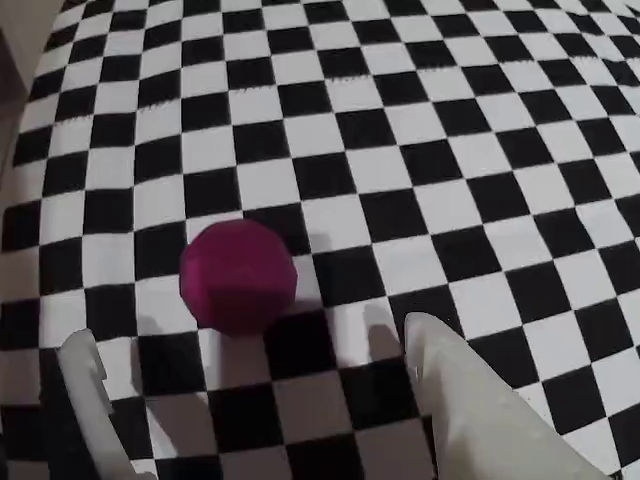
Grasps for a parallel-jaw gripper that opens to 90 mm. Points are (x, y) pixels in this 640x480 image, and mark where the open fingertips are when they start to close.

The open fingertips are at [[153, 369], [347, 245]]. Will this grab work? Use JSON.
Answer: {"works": true}

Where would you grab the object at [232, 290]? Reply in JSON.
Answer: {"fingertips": [[158, 319], [329, 269]]}

